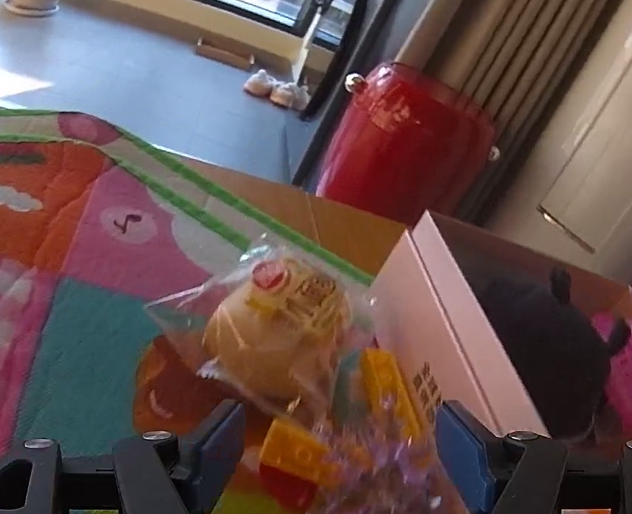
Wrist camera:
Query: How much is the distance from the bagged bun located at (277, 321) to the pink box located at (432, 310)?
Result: About 7.6 cm.
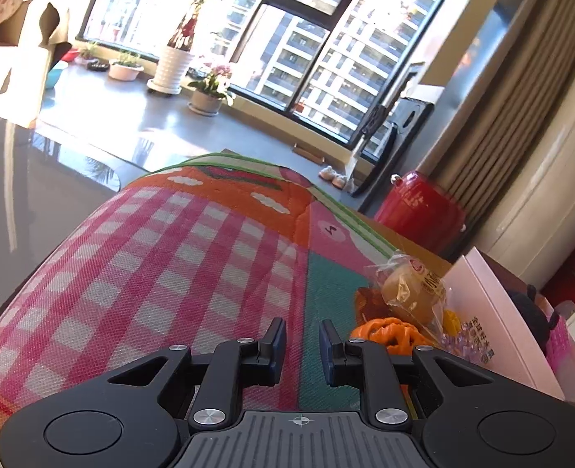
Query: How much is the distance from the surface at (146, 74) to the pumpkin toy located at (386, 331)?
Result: About 311.2 cm.
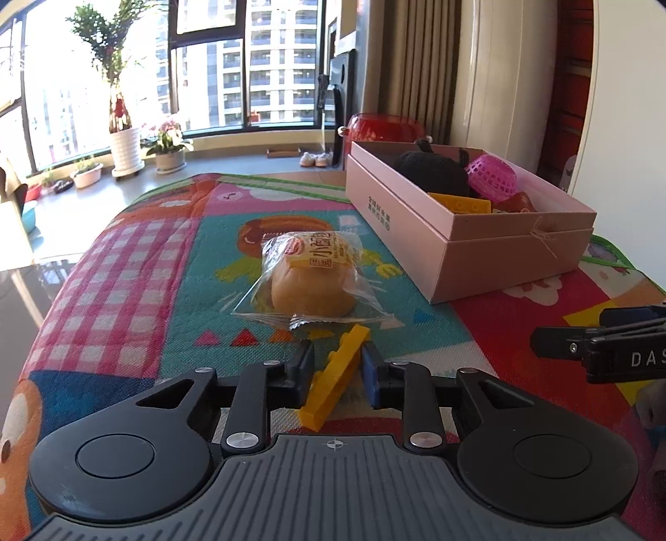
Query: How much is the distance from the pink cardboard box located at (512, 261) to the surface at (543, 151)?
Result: About 110.6 cm.
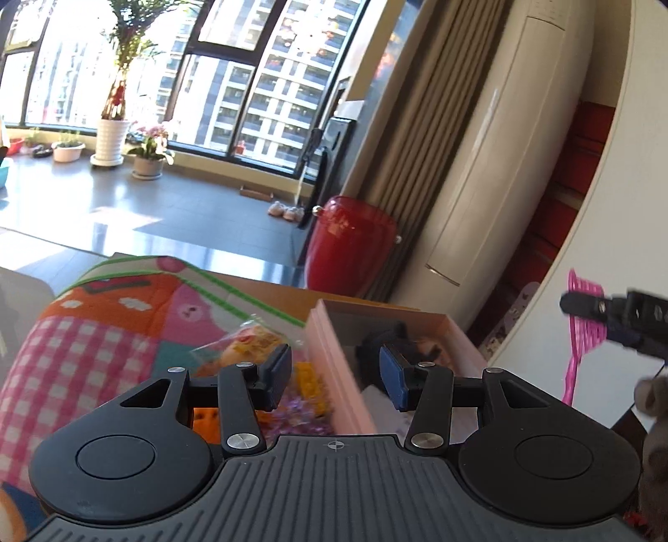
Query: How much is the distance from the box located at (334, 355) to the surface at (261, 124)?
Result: About 266.6 cm.
